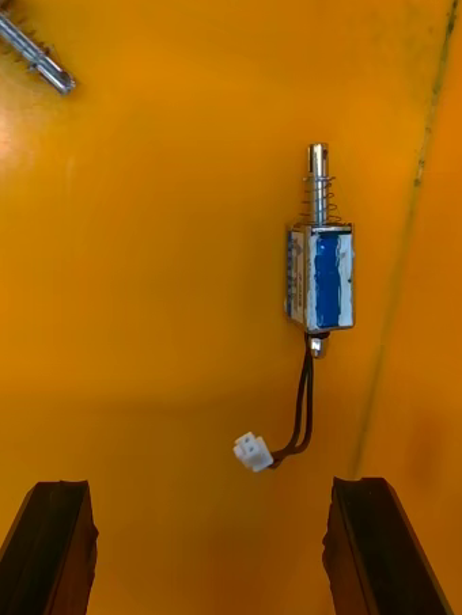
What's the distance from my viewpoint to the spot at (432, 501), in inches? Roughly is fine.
About 6 in.
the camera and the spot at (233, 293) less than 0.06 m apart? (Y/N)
N.
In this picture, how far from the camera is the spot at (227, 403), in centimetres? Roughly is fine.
About 17 cm.
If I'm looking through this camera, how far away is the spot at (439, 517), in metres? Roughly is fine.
About 0.16 m.
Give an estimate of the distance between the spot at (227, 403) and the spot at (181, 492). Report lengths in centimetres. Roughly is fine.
About 3 cm.
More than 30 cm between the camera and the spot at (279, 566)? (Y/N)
N.
